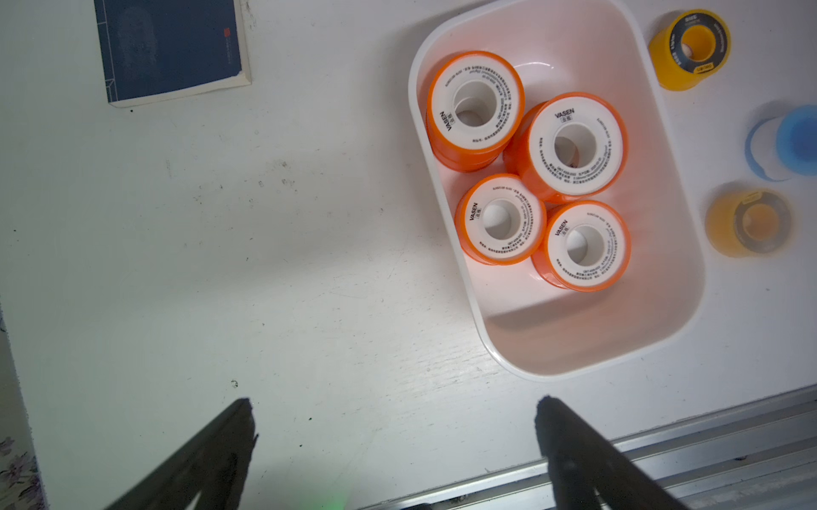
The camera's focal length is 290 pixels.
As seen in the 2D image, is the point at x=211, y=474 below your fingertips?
Yes.
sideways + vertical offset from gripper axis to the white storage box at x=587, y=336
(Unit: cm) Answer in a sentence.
The sideways and vertical offset from the gripper's axis to the white storage box at x=587, y=336 is 14.5 cm to the right and 7.0 cm down.
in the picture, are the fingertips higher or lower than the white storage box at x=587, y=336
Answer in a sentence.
The fingertips are lower in the picture.
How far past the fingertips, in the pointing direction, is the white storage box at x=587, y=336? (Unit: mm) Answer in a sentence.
Depth-wise, along the approach, the white storage box at x=587, y=336 lies in front of the fingers by 111 mm.
